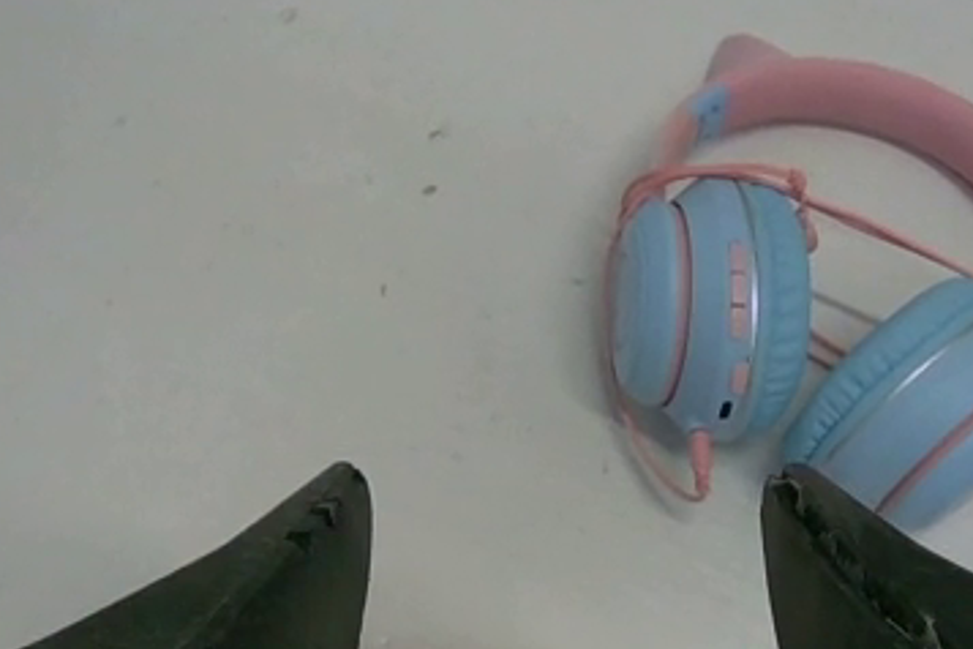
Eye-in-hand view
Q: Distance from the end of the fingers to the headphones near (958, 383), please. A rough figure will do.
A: Straight-line range from the fingertips to the headphones near (958, 383): 8 inches.
